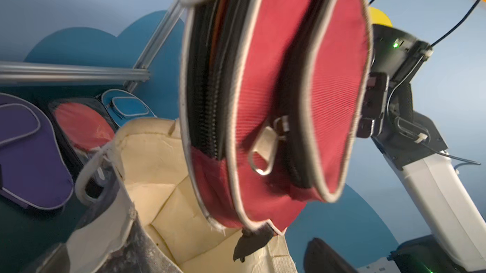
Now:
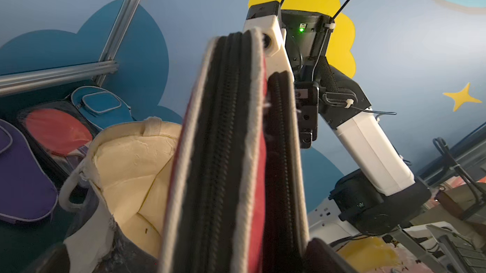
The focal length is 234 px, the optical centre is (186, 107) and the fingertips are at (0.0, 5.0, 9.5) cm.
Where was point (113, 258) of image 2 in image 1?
[124, 256]
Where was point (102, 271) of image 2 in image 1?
[110, 270]
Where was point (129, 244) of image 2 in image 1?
[146, 240]
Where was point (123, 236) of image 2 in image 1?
[141, 229]
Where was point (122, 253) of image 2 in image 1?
[137, 250]
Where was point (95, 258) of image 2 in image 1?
[106, 252]
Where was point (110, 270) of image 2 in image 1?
[119, 270]
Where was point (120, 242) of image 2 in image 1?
[136, 236]
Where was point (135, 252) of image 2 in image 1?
[153, 251]
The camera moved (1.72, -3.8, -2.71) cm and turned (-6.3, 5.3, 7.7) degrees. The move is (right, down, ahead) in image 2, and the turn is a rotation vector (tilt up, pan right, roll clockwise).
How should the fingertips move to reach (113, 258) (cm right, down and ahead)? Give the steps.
Match in image 1: (124, 256)
Lens distortion: small, but non-square pixels can throw off triangulation
Depth ≈ 23.8 cm
Right of the camera ≈ -7.4 cm
Down from the camera ≈ 14.3 cm
Offset = (right, down, depth) − fingertips = (-7.4, 14.3, 23.8) − (0.0, 5.0, 9.5) = (-7.4, 9.3, 14.3) cm
Would the fingertips close on that exact spot? no
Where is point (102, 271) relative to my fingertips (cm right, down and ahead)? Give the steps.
Match in image 1: (110, 270)
Lens distortion: small, but non-square pixels can throw off triangulation
Depth ≈ 25.0 cm
Right of the camera ≈ -8.9 cm
Down from the camera ≈ 16.3 cm
Offset = (right, down, depth) − fingertips = (-8.9, 16.3, 25.0) − (0.0, 5.0, 9.5) = (-8.9, 11.3, 15.5) cm
Would the fingertips close on that exact spot? no
